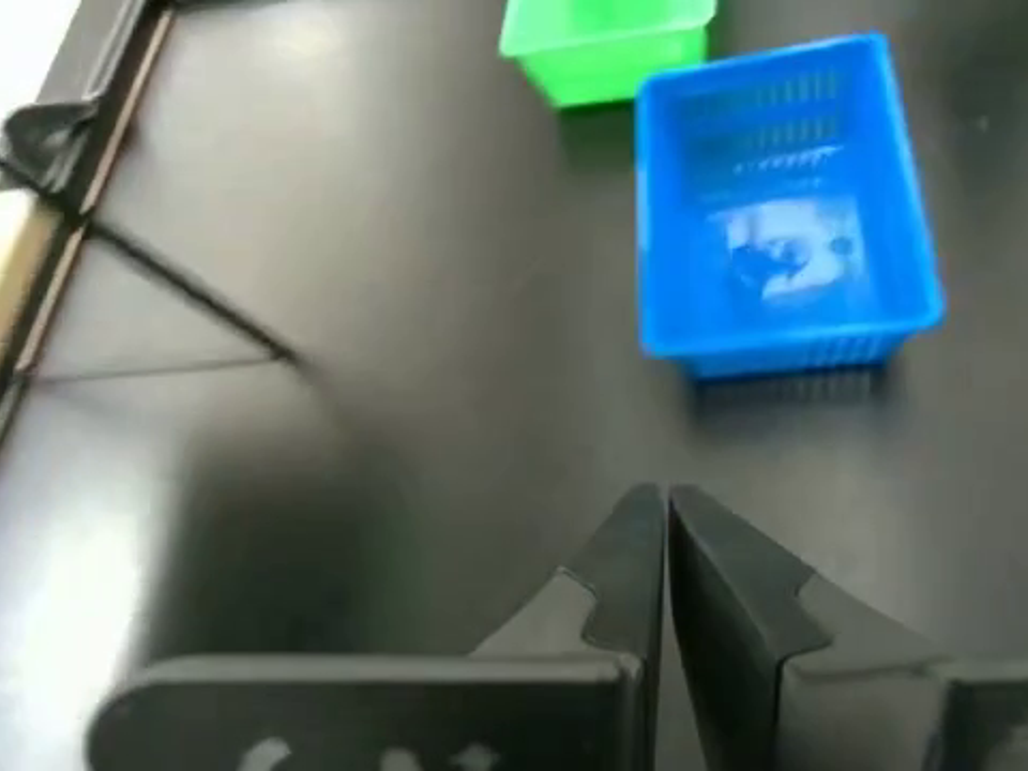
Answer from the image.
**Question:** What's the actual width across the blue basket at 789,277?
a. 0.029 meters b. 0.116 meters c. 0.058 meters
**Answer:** b. 0.116 meters

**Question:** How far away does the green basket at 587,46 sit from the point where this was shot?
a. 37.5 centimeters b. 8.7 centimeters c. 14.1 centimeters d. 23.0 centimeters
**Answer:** a. 37.5 centimeters

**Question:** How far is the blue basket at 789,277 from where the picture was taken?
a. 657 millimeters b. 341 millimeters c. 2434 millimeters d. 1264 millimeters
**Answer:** b. 341 millimeters

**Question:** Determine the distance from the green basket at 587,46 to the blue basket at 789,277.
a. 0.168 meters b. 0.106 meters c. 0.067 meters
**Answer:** a. 0.168 meters

